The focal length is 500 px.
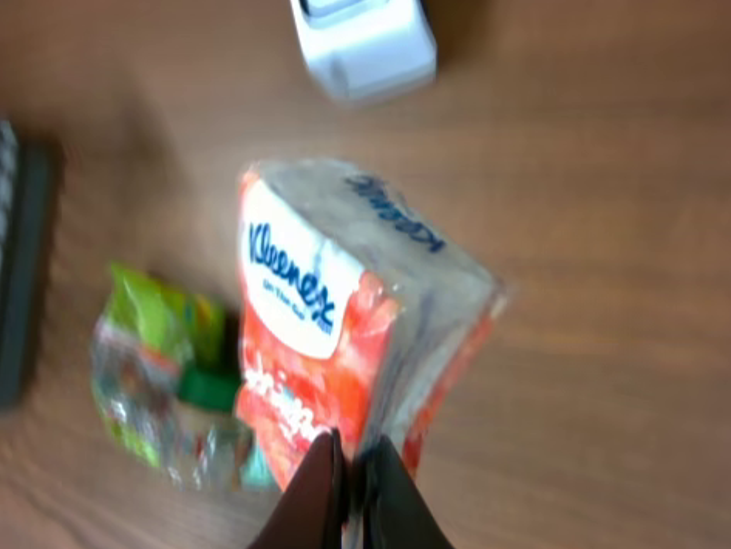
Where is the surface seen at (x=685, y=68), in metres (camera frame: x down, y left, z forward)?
(-0.124, -0.193, 0.304)

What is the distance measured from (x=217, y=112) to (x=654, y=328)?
0.399 m

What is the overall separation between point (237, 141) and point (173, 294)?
0.149m

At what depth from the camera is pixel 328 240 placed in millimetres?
91

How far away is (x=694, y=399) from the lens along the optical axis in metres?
0.282

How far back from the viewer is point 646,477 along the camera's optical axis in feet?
0.943

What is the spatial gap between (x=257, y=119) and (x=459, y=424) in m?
0.307

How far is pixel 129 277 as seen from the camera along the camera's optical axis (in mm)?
452

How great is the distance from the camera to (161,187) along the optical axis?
48.9cm

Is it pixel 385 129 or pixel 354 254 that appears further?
pixel 385 129

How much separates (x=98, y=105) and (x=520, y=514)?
572 mm

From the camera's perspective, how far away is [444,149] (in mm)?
365

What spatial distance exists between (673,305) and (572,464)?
0.365 feet

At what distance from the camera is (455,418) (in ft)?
1.110

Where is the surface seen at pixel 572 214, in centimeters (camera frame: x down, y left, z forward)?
(-3.8, -13.2, 32.2)

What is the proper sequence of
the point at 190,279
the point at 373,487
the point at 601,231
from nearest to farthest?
1. the point at 373,487
2. the point at 601,231
3. the point at 190,279

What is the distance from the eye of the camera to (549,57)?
0.340 metres

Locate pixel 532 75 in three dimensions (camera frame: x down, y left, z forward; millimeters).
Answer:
(-136, -114, 343)

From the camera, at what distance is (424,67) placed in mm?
372

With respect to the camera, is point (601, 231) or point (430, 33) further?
point (430, 33)

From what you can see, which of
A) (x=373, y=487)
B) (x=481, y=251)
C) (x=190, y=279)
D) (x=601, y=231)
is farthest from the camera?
(x=190, y=279)

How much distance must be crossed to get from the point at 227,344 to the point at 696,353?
0.337 m

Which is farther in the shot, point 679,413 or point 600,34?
point 600,34
